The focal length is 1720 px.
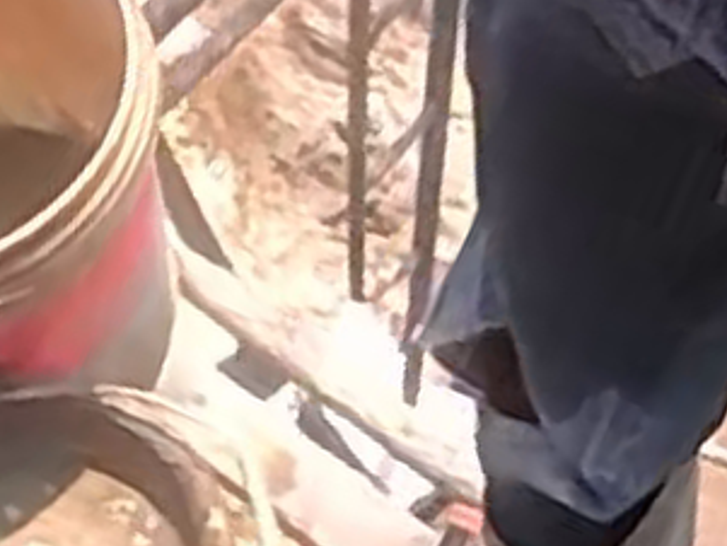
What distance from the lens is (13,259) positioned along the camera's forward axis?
3.506ft

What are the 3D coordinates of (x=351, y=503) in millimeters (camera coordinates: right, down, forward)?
(-10, 182, 1355)

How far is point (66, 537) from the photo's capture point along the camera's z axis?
3.901 ft

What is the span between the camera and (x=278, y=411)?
1437mm

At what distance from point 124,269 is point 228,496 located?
7.78 inches

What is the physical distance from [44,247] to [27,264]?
1.5 centimetres

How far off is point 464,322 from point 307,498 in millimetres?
483

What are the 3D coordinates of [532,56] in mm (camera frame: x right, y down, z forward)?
(69, -89, 715)

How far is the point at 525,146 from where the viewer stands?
0.748 meters

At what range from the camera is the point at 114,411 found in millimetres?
1181

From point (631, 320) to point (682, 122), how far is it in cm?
14.2

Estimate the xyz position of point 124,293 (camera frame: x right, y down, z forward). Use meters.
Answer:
(-0.177, 0.015, 1.269)

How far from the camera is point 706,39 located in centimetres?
40.5

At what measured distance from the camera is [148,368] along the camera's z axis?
1.375m

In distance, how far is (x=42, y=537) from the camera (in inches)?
46.76

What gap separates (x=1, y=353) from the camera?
1215 mm
